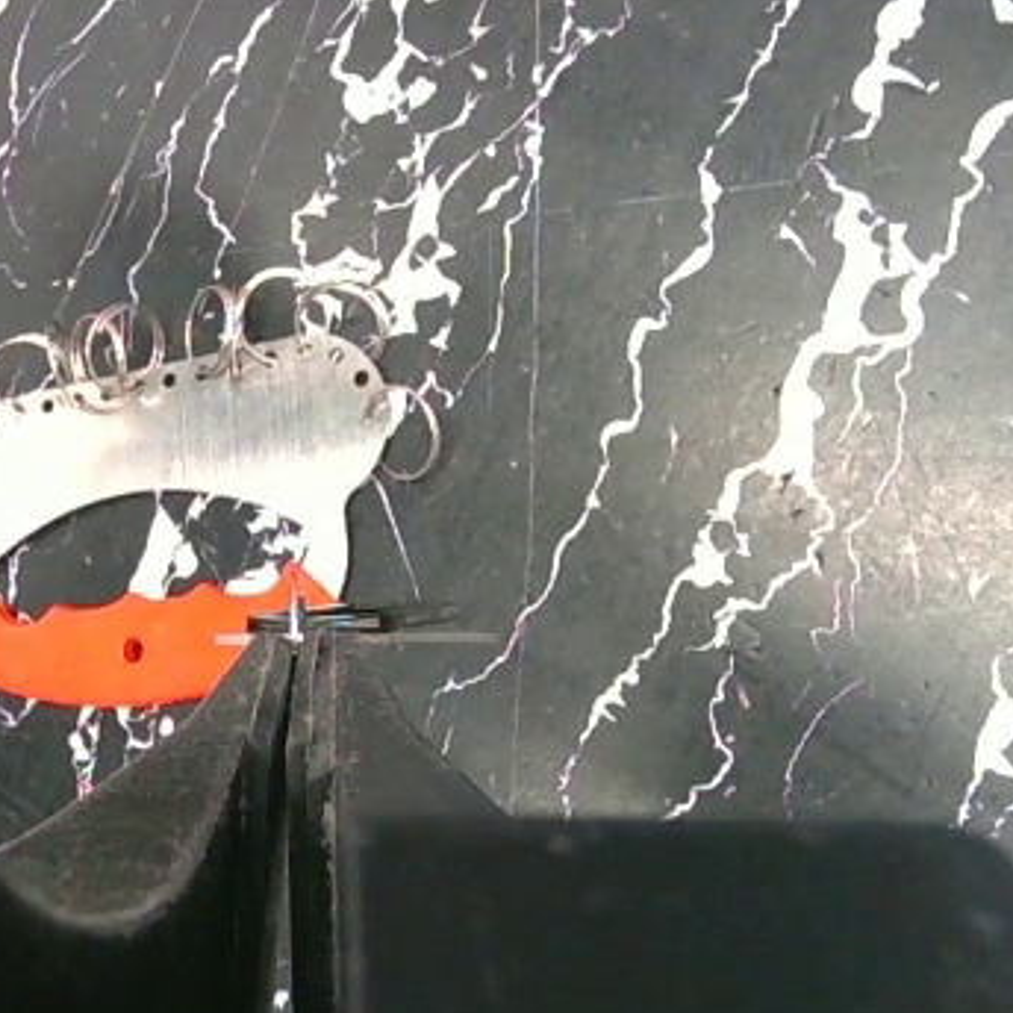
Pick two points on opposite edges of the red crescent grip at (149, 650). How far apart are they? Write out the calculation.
Real size ≈ 2.8 cm
Opposite edges: (143, 598), (156, 704)
Apparent size = √((156 - 143)² + (704 - 598)²) = 107 px
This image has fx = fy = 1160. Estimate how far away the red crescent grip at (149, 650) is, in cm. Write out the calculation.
Distance from the camera = focal length · real size / apparent size = 1160 · 2.8 / 107 = 30.4 cm
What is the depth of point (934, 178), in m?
0.240
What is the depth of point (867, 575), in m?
0.238
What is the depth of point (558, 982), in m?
0.032
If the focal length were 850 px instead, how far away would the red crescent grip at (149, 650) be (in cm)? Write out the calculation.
Distance from the camera = focal length · real size / apparent size = 850 · 2.8 / 107 = 22.2 cm
